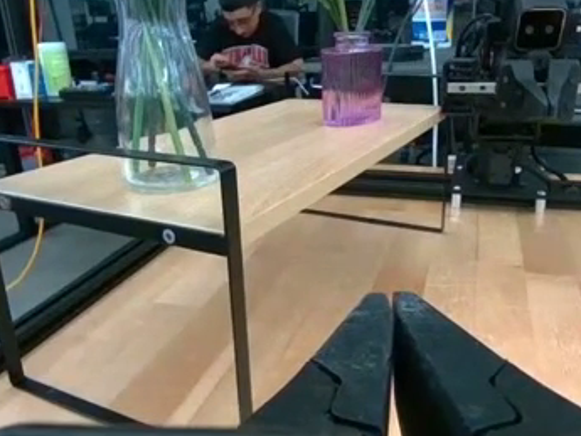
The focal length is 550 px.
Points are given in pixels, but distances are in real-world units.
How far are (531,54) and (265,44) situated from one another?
2067 millimetres

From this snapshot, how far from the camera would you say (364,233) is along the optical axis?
0.64 meters

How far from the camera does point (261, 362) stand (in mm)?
412

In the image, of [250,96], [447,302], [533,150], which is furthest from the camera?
[250,96]

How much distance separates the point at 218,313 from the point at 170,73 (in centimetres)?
24.1

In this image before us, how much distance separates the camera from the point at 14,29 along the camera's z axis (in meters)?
3.46

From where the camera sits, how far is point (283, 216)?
296 mm

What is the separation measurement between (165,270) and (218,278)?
0.201ft

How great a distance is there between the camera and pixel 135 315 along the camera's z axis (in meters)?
0.49

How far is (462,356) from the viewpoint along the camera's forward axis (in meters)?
0.07

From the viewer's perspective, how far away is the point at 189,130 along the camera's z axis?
1.051 ft

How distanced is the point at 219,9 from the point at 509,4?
2049mm

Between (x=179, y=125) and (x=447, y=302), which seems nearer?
(x=179, y=125)

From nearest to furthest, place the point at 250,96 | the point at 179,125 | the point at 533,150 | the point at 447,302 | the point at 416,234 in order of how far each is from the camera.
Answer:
the point at 179,125
the point at 447,302
the point at 416,234
the point at 533,150
the point at 250,96

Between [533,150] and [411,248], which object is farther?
[533,150]

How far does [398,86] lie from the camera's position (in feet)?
3.43

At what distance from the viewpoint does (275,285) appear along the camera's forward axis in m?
0.53

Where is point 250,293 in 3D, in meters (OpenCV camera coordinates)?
(-0.037, 0.071, 0.514)

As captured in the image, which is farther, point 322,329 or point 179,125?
point 322,329

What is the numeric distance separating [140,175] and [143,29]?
8.2 cm

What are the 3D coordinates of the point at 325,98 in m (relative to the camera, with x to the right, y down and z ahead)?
(0.033, -0.111, 0.507)

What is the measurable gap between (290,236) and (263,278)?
0.351ft

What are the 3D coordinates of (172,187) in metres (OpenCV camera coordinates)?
(-0.068, -0.017, 0.320)
